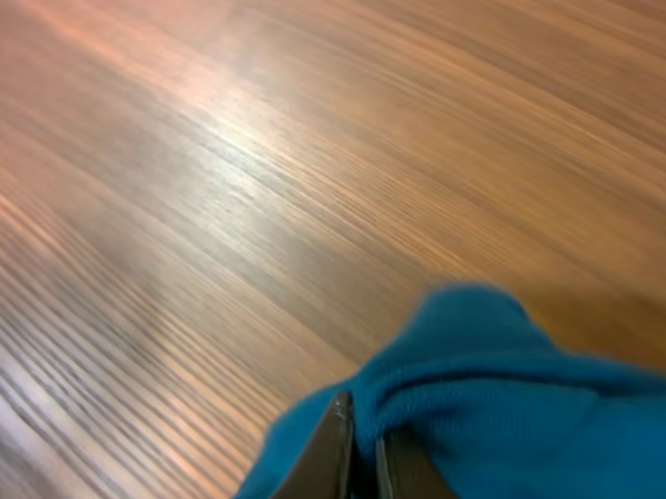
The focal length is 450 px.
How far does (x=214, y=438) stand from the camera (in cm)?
29.4

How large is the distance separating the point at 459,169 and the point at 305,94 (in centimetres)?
13.1

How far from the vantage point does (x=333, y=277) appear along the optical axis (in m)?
0.305

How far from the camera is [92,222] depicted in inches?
13.83

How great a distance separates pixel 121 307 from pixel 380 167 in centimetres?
20.8

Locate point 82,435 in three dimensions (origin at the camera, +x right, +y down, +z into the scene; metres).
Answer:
(-0.165, 0.124, 0.311)

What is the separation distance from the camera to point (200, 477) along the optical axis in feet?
0.951

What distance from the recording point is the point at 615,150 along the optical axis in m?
0.289

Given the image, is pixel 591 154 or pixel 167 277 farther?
pixel 167 277

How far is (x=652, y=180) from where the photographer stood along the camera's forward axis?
27.9 cm

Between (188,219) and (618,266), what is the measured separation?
295mm

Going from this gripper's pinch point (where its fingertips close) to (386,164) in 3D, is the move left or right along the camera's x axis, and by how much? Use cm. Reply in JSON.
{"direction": "right", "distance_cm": 3.0}

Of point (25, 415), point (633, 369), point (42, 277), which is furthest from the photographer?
point (42, 277)

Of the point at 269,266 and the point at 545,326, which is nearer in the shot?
the point at 545,326

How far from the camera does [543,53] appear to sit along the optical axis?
316mm

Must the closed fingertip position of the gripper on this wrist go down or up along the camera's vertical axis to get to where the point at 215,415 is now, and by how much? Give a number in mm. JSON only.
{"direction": "down", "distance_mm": 72}

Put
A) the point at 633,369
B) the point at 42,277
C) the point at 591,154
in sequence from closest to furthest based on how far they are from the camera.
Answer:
the point at 633,369 < the point at 591,154 < the point at 42,277

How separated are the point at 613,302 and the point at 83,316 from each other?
14.08 inches

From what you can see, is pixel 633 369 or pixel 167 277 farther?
pixel 167 277

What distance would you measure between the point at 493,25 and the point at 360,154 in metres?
0.144

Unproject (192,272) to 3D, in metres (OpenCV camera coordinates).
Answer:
(-0.098, 0.016, 0.326)

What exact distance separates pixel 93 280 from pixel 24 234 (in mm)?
73

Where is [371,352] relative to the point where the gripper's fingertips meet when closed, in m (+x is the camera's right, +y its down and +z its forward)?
(0.017, 0.032, 0.193)

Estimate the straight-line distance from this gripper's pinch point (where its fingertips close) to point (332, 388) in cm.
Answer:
19.9

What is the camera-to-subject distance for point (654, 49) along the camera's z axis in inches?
11.84

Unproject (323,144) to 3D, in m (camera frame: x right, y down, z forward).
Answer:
(-0.006, -0.077, 0.331)

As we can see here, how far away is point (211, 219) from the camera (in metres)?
0.333
